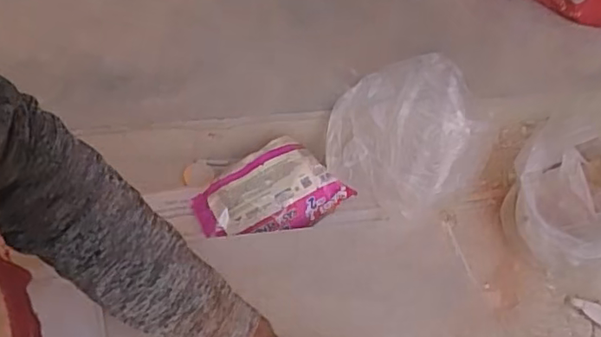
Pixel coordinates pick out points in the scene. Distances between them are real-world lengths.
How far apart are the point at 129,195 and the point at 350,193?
33.6 centimetres

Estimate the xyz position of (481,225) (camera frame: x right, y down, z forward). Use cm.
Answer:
(22.0, 6.9, 71.9)

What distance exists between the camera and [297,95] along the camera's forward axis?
72.4cm

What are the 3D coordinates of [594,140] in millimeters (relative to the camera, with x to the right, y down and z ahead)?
(349, -33, 702)

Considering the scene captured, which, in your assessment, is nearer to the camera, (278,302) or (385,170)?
(278,302)

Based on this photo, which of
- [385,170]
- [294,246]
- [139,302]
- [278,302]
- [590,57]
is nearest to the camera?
[139,302]

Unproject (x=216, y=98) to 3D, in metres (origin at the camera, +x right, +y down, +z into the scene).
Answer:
(-0.103, -0.086, 0.721)

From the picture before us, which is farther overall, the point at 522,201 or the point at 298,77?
the point at 298,77

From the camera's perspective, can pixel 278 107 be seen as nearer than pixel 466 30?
Yes

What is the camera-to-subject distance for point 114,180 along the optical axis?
404 mm

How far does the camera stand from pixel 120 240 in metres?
0.39

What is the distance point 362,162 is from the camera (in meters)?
0.67

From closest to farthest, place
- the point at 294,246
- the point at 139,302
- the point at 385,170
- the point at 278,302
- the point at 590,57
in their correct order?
the point at 139,302 < the point at 278,302 < the point at 294,246 < the point at 385,170 < the point at 590,57

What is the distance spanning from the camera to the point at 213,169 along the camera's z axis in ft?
2.50

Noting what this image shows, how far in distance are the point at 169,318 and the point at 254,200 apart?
0.28m

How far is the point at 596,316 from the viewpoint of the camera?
0.65 metres

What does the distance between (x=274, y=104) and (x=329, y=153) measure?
0.10 meters

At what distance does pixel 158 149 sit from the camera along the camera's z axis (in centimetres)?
73.4

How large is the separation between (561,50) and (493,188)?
231mm

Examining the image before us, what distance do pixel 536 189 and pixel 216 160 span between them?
15.02 inches

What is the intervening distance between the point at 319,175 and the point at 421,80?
170 millimetres

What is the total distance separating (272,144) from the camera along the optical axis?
701 mm

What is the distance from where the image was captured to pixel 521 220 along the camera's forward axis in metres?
0.67
